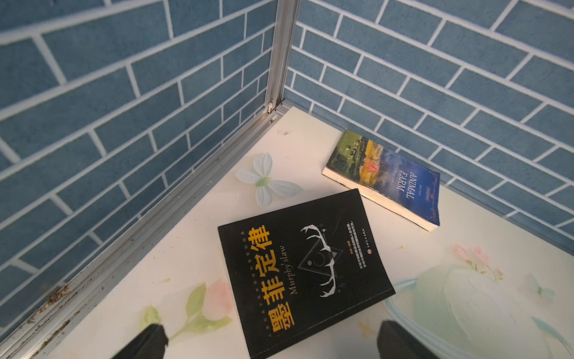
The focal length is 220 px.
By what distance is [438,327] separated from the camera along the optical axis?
1.017 ft

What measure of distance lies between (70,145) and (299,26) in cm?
44.0

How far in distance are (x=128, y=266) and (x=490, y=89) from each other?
0.609 meters

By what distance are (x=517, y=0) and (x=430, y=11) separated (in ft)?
0.311

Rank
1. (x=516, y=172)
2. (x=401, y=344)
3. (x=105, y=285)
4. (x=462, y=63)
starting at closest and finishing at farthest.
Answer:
1. (x=401, y=344)
2. (x=105, y=285)
3. (x=462, y=63)
4. (x=516, y=172)

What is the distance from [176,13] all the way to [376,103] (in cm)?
38.6

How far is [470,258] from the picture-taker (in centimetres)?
39.3

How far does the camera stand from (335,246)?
0.306 m

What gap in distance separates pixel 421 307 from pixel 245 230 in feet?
0.891

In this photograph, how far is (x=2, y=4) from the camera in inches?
5.82

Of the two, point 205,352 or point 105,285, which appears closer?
point 205,352

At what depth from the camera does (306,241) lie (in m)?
0.293

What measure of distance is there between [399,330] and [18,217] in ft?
1.082

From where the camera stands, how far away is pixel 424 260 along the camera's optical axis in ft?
1.215

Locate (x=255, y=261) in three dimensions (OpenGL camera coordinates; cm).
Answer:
(-4.0, -9.4, -26.4)

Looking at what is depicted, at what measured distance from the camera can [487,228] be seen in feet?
1.451

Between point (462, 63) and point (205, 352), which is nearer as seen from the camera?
point (205, 352)

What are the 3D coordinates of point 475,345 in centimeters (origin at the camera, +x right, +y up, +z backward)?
(25.4, -21.2, -30.6)

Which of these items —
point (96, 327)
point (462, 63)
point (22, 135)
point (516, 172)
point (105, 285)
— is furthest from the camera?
point (516, 172)

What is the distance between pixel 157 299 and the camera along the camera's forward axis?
25.5 cm

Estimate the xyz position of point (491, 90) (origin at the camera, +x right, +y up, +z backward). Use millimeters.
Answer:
(327, 131, -399)

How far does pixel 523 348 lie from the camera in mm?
319
